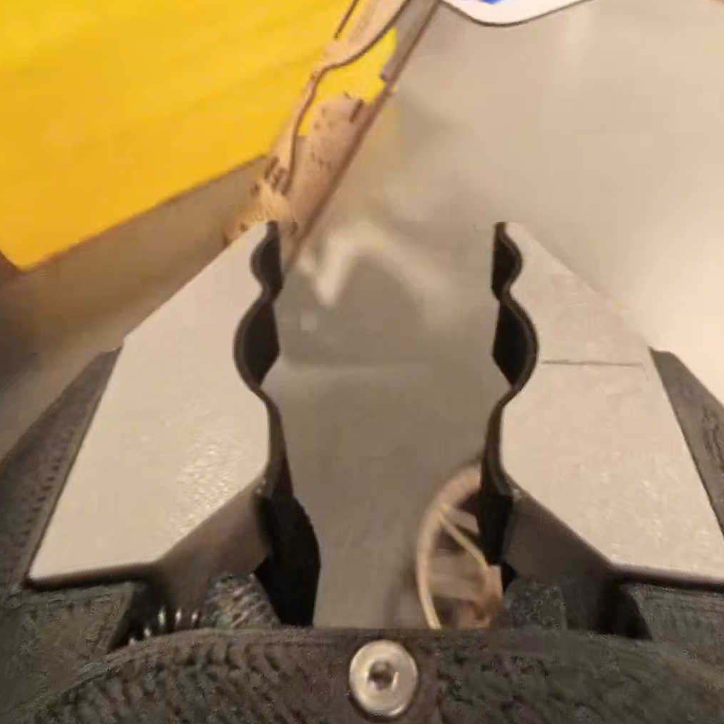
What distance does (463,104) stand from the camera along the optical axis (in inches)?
14.27

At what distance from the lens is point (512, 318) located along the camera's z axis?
0.100 metres

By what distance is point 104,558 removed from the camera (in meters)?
0.069

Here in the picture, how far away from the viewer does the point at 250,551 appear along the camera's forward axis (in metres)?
0.077

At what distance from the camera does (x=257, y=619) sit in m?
0.063

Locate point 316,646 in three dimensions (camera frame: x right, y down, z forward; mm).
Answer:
(-4, 25, 57)

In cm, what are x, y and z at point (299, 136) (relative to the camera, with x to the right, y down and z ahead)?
(-2.7, -10.3, 24.6)

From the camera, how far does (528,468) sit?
75 mm

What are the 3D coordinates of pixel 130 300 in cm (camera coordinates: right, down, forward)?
(-11.9, -3.6, 30.3)

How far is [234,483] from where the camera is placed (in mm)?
76

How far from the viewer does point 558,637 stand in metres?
0.056

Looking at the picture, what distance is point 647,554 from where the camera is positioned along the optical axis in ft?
0.217
